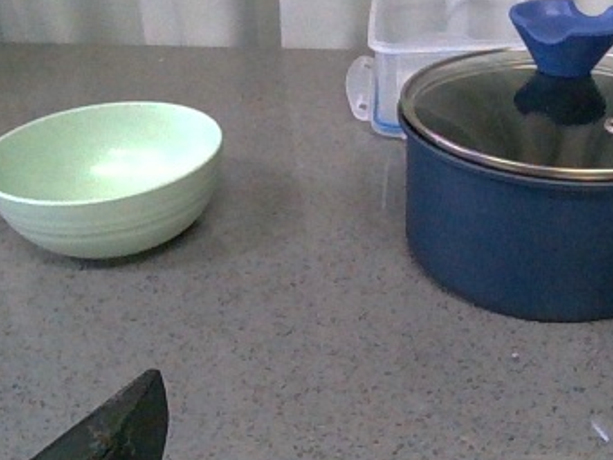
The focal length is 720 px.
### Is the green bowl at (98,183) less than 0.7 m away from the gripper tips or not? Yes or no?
yes

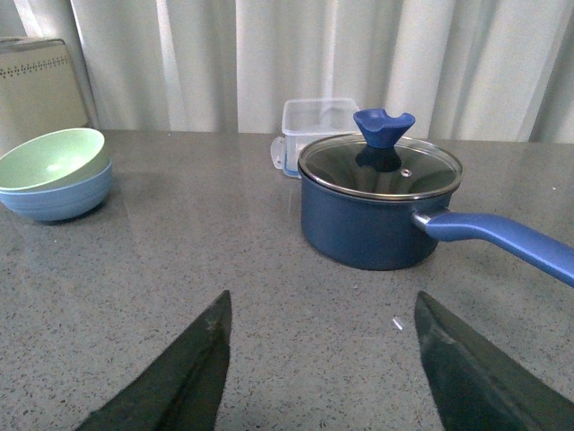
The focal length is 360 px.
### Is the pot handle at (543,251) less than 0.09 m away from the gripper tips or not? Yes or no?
no

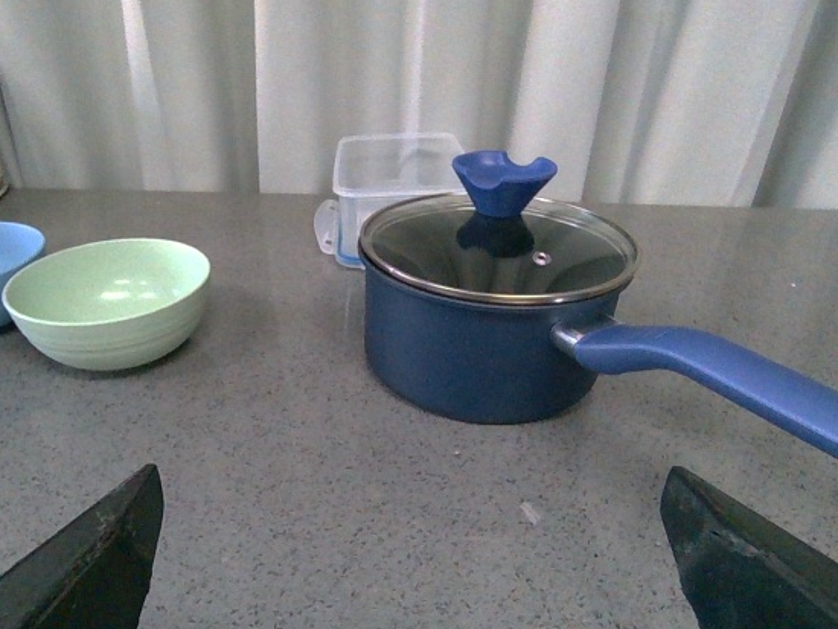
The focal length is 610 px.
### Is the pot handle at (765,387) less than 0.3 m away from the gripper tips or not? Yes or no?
yes

